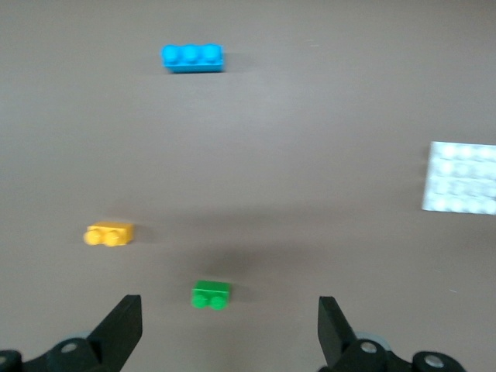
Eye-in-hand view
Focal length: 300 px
required lateral move for the green brick at (207, 294)	left
approach-axis distance from the fingertips to the yellow block at (112, 234)	34.8 cm
the yellow block at (112, 234) L-R distance from jaws	22.8 cm to the left
the green brick at (207, 294) offset from fingertips along pointing direction	36.2 cm
